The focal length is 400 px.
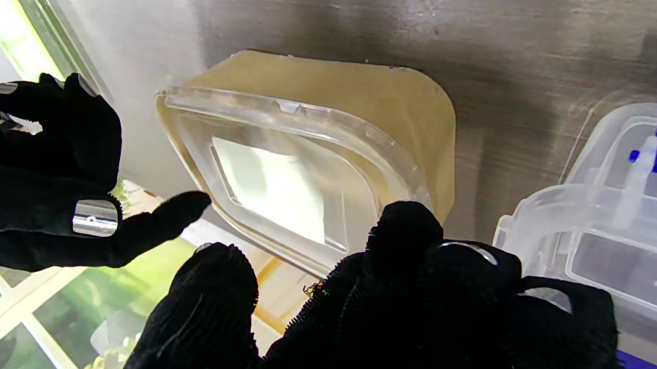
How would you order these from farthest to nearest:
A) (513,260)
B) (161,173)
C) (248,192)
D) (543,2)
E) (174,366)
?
(161,173), (248,192), (543,2), (513,260), (174,366)

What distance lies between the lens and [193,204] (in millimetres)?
204

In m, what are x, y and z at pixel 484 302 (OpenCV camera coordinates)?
(0.036, 0.028, 0.092)

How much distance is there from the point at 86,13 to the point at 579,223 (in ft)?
1.229

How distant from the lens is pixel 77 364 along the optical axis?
357 mm

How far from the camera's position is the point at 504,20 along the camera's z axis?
0.139 m

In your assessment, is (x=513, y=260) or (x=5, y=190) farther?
(x=5, y=190)

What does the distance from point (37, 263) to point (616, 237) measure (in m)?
0.222

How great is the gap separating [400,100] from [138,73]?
272mm

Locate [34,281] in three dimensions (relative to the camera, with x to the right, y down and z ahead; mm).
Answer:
(-364, 121, 476)

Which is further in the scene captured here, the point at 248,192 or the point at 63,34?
the point at 63,34

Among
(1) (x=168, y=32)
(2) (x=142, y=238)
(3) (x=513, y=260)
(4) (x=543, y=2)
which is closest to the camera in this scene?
(3) (x=513, y=260)

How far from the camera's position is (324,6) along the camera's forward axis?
7.07 inches

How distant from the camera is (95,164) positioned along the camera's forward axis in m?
0.195

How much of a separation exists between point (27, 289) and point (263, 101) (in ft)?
1.588

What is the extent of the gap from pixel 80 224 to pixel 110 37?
9.58 inches

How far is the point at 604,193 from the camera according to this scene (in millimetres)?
95

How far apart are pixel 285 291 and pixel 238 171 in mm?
203

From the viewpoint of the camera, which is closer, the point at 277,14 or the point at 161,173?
the point at 277,14

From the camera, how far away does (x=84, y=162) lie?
193 mm

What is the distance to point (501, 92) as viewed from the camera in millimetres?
157

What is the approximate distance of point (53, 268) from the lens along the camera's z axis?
488 millimetres

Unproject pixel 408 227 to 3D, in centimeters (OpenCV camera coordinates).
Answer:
(2.4, 1.3, 12.0)
